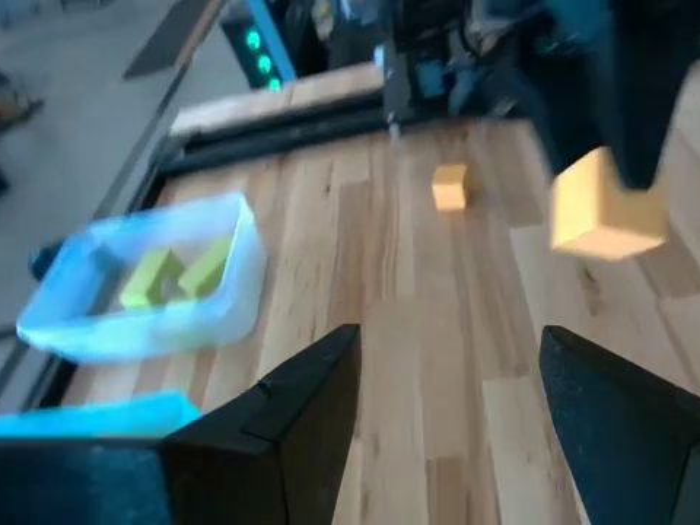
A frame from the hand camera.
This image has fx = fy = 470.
Q: Which of the two, the orange block at (608, 218) or the teal bin at (155, 414), is further from the camera? Format: JSON
A: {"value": "teal bin"}
Q: Tell me how wide the orange block at (608, 218) is. [cm] No need to be exact. Format: JSON
A: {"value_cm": 4}
Q: In three-dimensional space, how far apart are the teal bin at (155, 414) and the orange block at (608, 218) (cm)? No need to be exact. Format: JSON
A: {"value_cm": 31}
